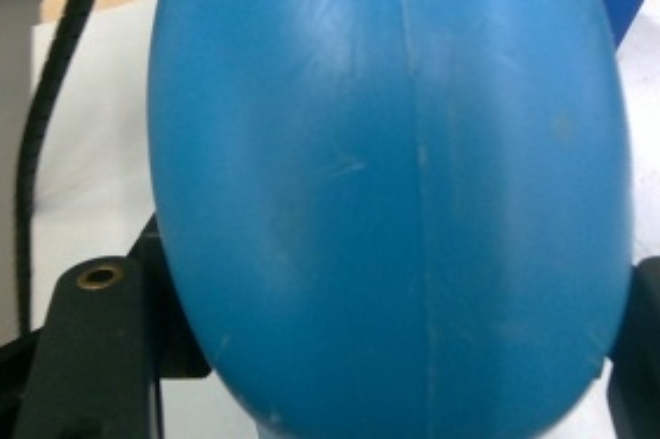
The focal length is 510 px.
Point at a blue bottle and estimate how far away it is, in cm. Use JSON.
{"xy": [391, 163], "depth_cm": 5.5}
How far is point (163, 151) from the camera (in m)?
0.066
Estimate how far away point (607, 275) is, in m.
0.062
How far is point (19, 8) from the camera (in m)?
1.597
